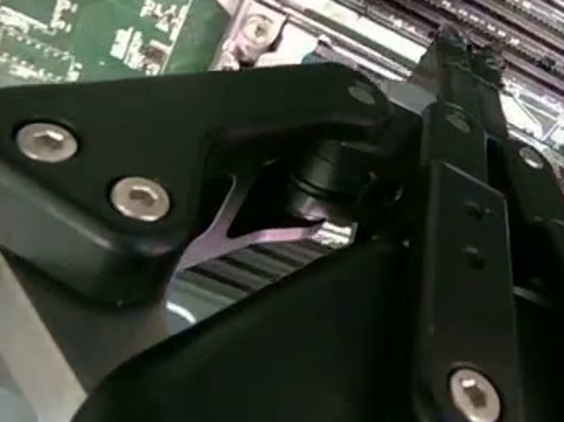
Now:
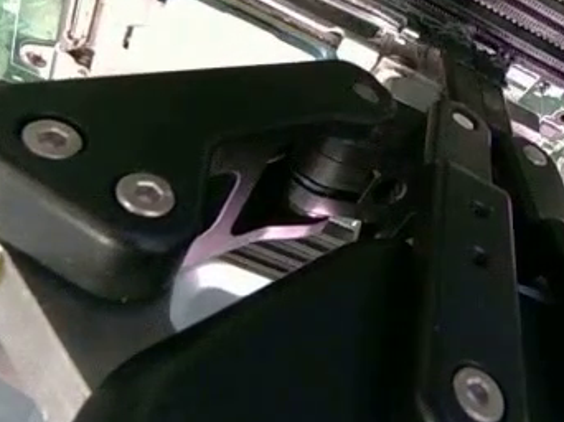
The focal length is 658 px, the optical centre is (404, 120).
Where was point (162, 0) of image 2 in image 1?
hidden
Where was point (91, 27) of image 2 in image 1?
hidden
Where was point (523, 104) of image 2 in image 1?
out of view
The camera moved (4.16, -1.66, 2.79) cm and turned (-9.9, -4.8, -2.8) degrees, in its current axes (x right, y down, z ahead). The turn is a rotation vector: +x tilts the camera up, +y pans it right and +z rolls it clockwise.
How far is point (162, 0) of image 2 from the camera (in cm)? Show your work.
Same point in image 1: hidden, so can't triangulate
Estimated depth ≈ 14.7 cm
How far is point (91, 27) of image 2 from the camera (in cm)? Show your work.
Same point in image 1: hidden, so can't triangulate
Estimated depth ≈ 15.7 cm
